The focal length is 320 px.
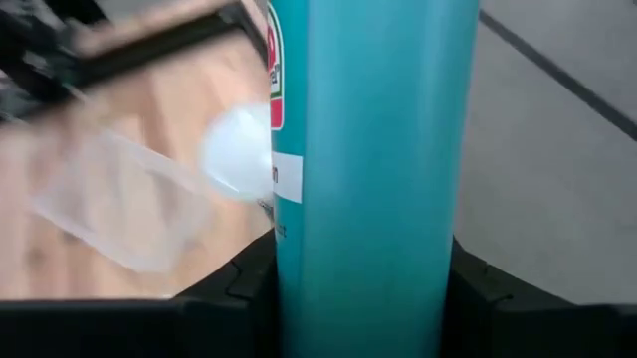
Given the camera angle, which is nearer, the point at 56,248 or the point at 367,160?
the point at 367,160

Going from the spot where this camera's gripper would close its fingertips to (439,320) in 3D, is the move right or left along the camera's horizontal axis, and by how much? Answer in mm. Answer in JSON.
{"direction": "right", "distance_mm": 18}

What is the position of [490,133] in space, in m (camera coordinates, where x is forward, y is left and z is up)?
(1.481, -0.788, 0.216)

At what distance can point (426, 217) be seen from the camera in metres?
0.064

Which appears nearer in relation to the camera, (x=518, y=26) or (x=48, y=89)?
(x=48, y=89)

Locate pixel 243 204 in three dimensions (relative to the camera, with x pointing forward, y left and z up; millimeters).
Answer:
(436, 103, -32)

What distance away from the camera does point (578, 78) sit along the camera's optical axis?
160.0 cm

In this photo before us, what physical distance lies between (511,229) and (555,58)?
1.065 meters

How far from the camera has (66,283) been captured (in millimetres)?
403

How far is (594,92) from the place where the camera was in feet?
5.064

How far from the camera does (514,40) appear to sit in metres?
1.782

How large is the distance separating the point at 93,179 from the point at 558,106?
1.843 meters

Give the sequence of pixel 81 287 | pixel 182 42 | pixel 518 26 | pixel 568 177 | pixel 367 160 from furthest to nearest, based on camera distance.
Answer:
pixel 518 26 → pixel 568 177 → pixel 182 42 → pixel 81 287 → pixel 367 160

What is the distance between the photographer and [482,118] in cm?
153.2

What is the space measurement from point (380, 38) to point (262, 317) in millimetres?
59

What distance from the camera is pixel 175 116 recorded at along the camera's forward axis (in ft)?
1.742

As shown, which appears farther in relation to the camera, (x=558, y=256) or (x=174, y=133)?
(x=558, y=256)

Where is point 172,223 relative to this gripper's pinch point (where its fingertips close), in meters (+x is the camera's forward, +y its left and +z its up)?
(0.322, 0.208, -0.039)

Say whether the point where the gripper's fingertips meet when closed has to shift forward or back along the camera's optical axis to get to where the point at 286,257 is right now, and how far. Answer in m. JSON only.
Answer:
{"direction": "back", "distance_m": 0.037}

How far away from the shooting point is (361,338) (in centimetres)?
6.7

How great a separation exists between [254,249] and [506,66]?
1994 millimetres

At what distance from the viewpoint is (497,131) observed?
1.483m

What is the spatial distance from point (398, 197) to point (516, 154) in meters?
1.601

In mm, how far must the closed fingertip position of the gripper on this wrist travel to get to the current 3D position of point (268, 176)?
153

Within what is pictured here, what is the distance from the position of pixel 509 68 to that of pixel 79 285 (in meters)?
1.959

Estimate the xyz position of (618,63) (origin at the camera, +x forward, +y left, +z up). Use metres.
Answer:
(1.622, -1.516, 0.595)

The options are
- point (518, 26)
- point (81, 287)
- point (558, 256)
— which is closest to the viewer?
point (81, 287)
